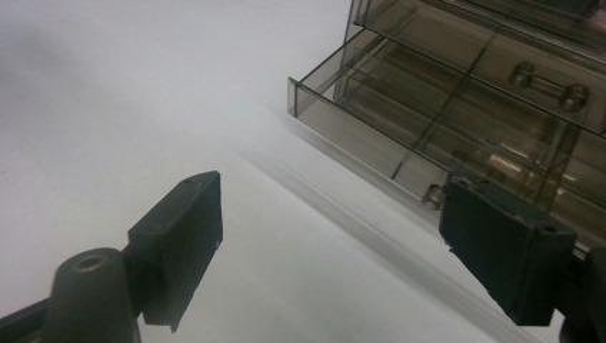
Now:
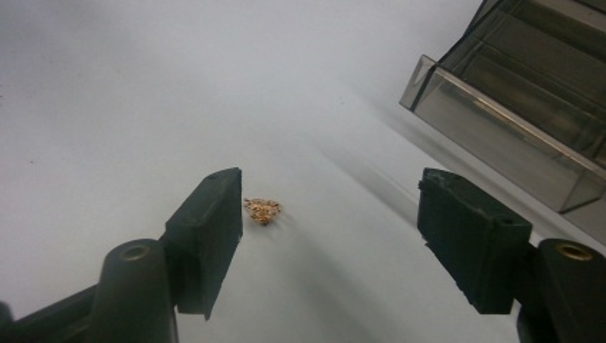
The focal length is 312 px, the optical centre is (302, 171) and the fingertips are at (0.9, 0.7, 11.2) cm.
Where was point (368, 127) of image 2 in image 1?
[272, 131]
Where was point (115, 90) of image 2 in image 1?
[76, 116]
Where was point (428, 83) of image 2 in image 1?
[297, 98]
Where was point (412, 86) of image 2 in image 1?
[290, 99]
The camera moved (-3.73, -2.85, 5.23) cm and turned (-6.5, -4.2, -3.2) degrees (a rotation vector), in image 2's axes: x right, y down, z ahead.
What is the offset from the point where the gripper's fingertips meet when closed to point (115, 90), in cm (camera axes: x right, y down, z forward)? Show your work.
Match in image 1: (76, 116)
Lens distortion: small
With the camera's turn undone = (76, 116) rotated by (6.5, 4.2, 3.2) degrees = (108, 70)
Parallax in y = 70 - 90 = -20 px
Pixels from centre = 70 - 171 = -101 px
Depth = (focal length * move down - pixels from centre * move ahead) / parallax = (312 * (-2.85) - (-101) * 5.23) / (-20) = (-889.2 - (-528.23)) / (-20) = -360.97 / (-20) = 18.0 cm
Right of the camera: about -10.9 cm
Down from the camera: about -4.7 cm
From the fingertips = (right, down, depth) - fingertips = (-10.9, -4.7, 18.0) - (0.9, 0.7, 11.2) = (-11.8, -5.4, 6.8) cm
Between the fingers? no
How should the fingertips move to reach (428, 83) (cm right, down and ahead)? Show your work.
Match in image 1: (297, 98)
Lens distortion: small
With the camera's turn undone = (297, 98) rotated by (6.5, 4.2, 3.2) degrees = (325, 60)
Parallax in x = 325 - 428 = -103 px
Pixels from centre = 325 - 302 = 23 px
Depth = (focal length * move right - pixels from centre * move ahead) / parallax = (312 * (-3.73) - 23 * 5.23) / (-103) = (-1163.76 - 120.29) / (-103) = -1284.05 / (-103) = 12.5 cm
Right of the camera = (x - centre x) * depth / focal length = (428 - 302) * 12.5 / 312 = 5.0 cm
Down from the camera = (y - centre y) * depth / focal length = (83 - 171) * 12.5 / 312 = -3.5 cm
From the fingertips = (right, down, depth) - fingertips = (5.0, -3.5, 12.5) - (0.9, 0.7, 11.2) = (4.1, -4.2, 1.3) cm
Between the fingers? no
